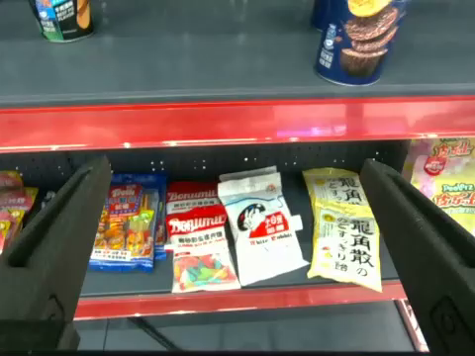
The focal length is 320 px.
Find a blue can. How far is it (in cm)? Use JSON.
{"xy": [362, 23], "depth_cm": 26.7}
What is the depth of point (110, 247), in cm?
61.7
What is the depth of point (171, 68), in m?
0.33
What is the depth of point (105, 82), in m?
0.31
